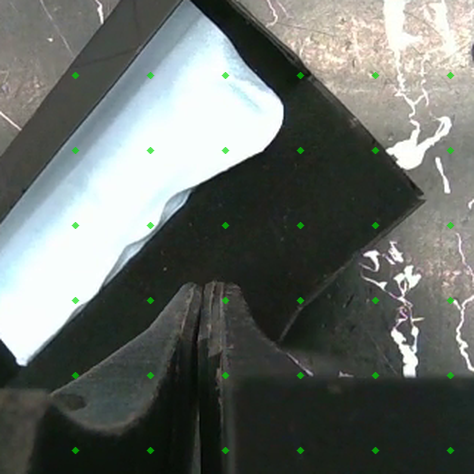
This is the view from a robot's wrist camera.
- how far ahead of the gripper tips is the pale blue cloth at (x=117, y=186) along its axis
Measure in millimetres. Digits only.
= 49
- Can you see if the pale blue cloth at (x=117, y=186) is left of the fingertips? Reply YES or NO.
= YES
